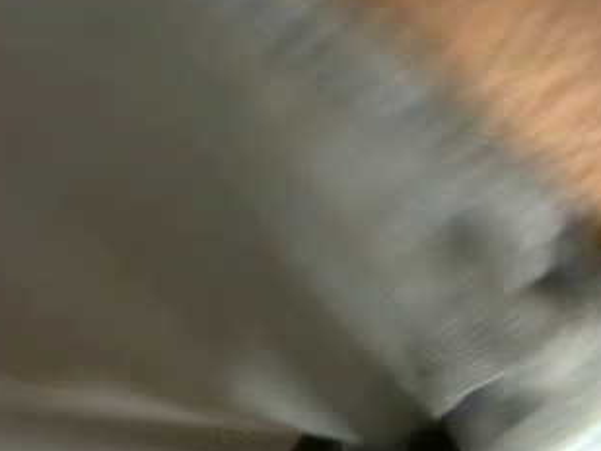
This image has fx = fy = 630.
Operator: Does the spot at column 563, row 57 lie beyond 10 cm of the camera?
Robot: No.
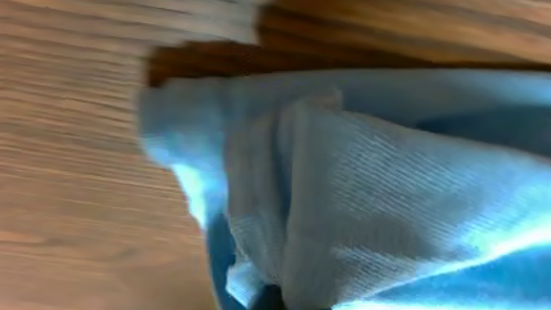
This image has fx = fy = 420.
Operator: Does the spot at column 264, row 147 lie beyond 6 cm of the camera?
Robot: Yes.
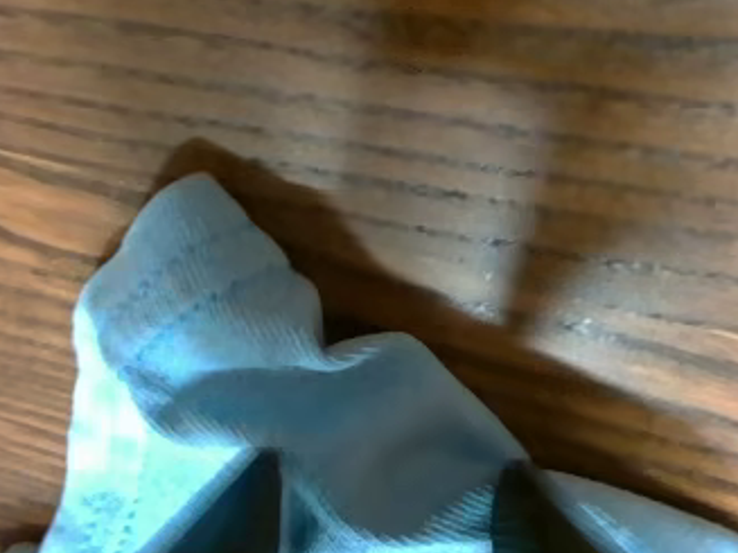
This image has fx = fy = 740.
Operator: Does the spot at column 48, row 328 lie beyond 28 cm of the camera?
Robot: No.
